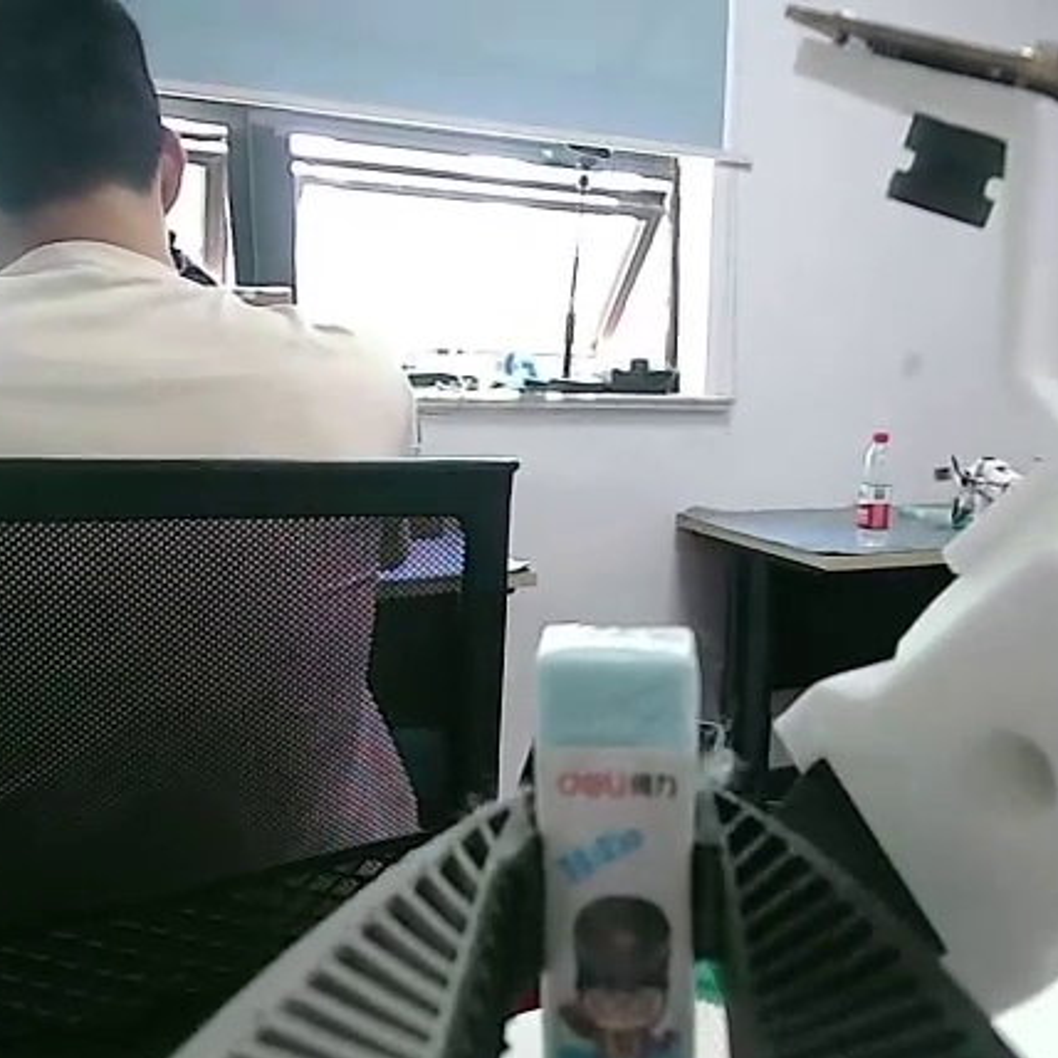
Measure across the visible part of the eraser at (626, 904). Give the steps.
Real size ≈ 1.6 cm
Edge pixels: (547, 904), (690, 904)
Size in pixels = 690 - 547 = 143 px
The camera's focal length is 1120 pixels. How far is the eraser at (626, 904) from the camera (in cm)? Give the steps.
Distance from the camera = focal length · real size / size in pixels = 1120 · 1.6 / 143 = 12.5 cm
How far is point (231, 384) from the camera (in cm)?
76.9
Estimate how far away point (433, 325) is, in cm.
239.3
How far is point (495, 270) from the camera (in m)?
2.423
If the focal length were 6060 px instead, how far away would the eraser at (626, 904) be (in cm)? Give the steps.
Distance from the camera = focal length · real size / size in pixels = 6060 · 1.6 / 143 = 67.8 cm
